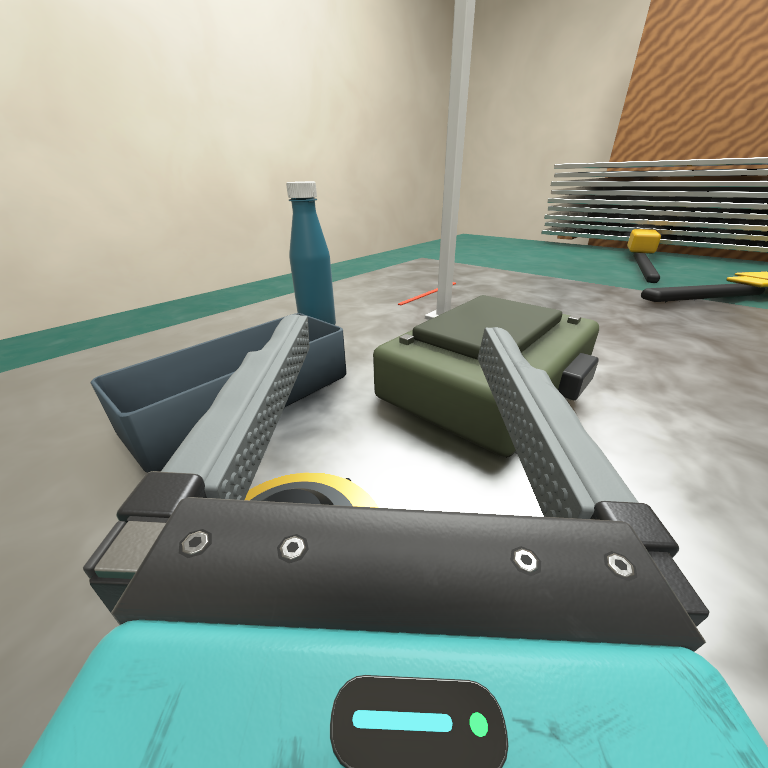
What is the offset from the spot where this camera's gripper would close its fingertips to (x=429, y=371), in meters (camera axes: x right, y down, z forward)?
(0.031, 0.012, 0.113)

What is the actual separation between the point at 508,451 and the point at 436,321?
0.134 m

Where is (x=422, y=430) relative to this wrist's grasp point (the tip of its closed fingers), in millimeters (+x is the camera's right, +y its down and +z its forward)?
(27, 61, 131)

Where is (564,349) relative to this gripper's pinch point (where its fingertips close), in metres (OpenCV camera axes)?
(0.149, -0.008, 0.136)

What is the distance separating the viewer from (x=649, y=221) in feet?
3.054

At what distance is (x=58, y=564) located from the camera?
7.86 inches

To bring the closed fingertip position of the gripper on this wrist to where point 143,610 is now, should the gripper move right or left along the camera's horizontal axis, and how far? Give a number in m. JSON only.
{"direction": "left", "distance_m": 0.037}

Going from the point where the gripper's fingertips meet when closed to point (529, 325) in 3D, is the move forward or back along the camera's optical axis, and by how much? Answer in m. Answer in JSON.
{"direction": "forward", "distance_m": 0.148}

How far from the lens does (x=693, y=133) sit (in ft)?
4.531

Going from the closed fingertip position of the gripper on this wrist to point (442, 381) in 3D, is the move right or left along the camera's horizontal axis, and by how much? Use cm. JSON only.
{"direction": "right", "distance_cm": 4.0}

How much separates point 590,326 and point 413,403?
0.196m

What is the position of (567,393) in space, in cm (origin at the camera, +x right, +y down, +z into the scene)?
(15.5, 0.8, 29.9)

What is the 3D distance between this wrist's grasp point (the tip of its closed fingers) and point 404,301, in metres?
0.442

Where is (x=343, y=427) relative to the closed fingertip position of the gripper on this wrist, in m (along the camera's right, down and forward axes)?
(-0.040, 0.059, 0.137)

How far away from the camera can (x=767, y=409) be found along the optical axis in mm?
315

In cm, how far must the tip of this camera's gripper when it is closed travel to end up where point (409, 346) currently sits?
14.7

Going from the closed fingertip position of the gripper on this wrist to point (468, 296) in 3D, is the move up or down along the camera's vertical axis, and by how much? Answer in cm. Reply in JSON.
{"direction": "up", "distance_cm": 13.1}

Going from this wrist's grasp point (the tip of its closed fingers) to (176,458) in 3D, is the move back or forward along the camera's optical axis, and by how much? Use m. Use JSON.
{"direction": "back", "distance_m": 0.083}

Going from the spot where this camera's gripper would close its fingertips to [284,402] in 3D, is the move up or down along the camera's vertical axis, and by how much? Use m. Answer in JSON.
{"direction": "down", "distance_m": 0.029}
